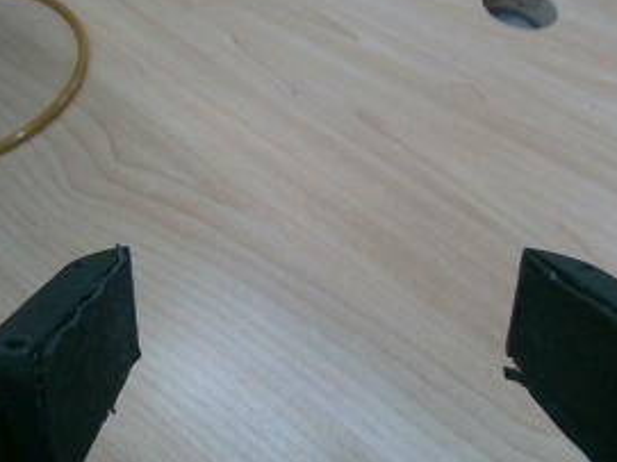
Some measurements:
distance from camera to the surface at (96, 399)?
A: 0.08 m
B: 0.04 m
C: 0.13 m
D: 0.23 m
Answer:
A: 0.08 m
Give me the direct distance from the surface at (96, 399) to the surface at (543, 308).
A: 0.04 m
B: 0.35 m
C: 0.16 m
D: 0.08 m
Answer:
D: 0.08 m
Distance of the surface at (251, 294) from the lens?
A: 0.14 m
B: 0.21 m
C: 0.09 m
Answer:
B: 0.21 m
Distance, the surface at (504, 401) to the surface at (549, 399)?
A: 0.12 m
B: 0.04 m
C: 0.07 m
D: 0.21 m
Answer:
A: 0.12 m
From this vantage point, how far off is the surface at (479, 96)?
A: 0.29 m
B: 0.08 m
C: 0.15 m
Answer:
A: 0.29 m
